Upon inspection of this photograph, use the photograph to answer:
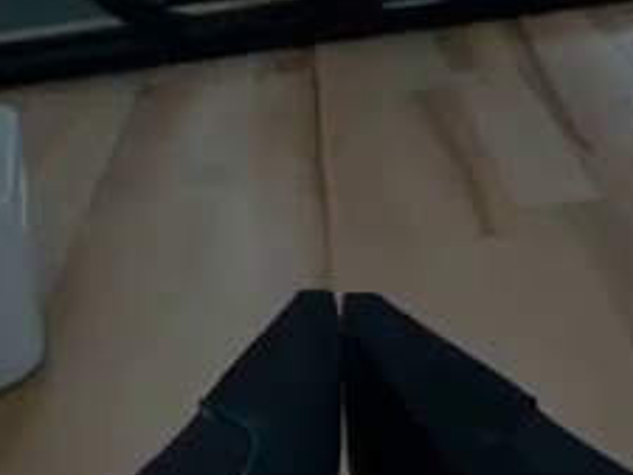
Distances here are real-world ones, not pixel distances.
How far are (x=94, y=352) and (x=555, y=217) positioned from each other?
226mm

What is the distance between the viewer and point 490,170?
19.69 inches

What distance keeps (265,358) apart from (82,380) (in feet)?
1.03

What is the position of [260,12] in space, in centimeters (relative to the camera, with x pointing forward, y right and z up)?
(76.5, -4.8, 19.1)

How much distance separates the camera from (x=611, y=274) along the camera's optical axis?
0.40 m

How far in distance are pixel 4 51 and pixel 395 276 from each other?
0.51 m

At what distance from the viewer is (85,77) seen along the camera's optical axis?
0.74 metres

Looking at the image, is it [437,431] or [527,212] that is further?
[527,212]

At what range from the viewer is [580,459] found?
69mm

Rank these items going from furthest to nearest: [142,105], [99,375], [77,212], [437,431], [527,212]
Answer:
[142,105], [77,212], [527,212], [99,375], [437,431]

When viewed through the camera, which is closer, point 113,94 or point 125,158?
point 125,158

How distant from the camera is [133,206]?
519 mm

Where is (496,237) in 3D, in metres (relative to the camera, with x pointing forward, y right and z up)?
(0.442, 0.084, 0.001)

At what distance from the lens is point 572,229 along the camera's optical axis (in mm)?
438

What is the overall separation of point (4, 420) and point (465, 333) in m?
0.19

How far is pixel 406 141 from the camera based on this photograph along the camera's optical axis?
0.55m

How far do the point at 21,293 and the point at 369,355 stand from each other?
319 millimetres

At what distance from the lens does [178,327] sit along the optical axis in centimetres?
40.8

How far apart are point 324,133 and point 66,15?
0.40 metres

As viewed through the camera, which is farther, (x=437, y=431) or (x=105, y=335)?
(x=105, y=335)

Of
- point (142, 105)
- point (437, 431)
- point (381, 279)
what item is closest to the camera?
point (437, 431)

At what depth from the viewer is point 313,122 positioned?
1.942 ft

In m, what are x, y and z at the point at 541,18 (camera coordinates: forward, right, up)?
(0.712, 0.173, 0.171)
